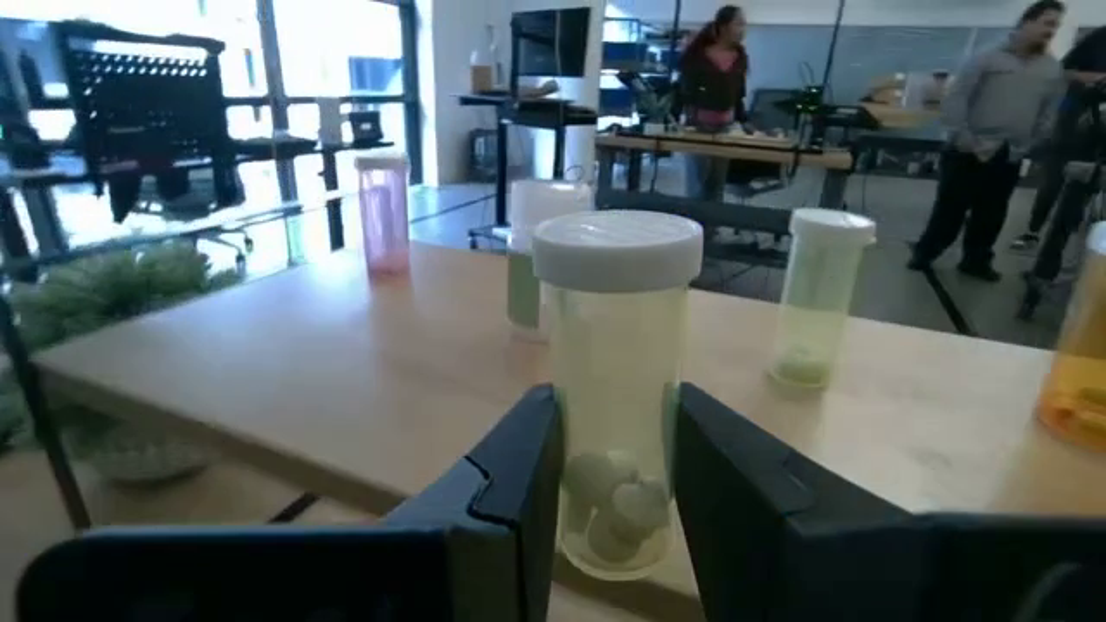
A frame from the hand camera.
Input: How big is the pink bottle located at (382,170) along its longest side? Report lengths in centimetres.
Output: 5.9 centimetres
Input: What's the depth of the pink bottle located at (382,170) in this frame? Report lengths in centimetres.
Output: 27.8 centimetres
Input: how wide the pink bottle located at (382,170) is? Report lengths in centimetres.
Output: 2.3 centimetres
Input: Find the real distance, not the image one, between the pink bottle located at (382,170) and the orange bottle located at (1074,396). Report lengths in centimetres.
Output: 29.2 centimetres
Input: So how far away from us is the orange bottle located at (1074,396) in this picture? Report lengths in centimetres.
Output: 18.2 centimetres
